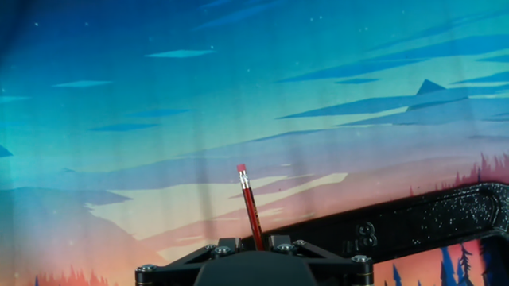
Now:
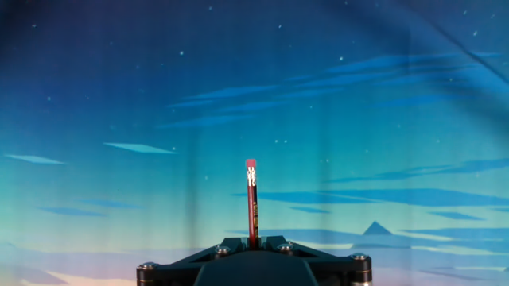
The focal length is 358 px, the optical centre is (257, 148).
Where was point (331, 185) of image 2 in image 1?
[373, 52]
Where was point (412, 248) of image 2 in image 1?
[469, 98]
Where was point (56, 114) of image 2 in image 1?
[94, 37]
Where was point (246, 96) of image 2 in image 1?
out of view
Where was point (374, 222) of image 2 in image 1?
[425, 80]
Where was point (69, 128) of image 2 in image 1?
[109, 48]
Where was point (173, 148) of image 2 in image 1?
[211, 47]
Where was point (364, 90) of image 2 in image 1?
out of view
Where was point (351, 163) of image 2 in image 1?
[390, 26]
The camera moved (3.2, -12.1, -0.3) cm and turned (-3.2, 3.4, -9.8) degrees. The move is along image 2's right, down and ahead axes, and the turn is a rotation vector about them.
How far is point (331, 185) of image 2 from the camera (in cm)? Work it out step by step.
Same point in image 1: (373, 52)
Lens distortion: small
Without the rotation = (373, 52) rotated by (3.2, -3.4, 9.8) degrees = (368, 52)
Disparity in y = 52 - 185 = -133 px
Pixels from centre = 52 - 148 = -96 px
Depth = (focal length * move down - pixels from centre * move ahead) / disparity = (358 * (-12.1) - (-96) * (-0.3)) / (-133) = (-4331.8 - 28.8) / (-133) = -4360.6 / (-133) = 32.8 cm
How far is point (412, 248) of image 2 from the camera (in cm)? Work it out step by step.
Same point in image 1: (469, 98)
Lens distortion: small
Without the rotation = (469, 98) rotated by (3.2, -3.4, 9.8) degrees = (449, 114)
Disparity in y = 114 - 248 = -134 px
Pixels from centre = 114 - 148 = -34 px
Depth = (focal length * move down - pixels from centre * move ahead) / disparity = (358 * (-12.1) - (-34) * (-0.3)) / (-134) = (-4331.8 - 10.2) / (-134) = -4342 / (-134) = 32.4 cm
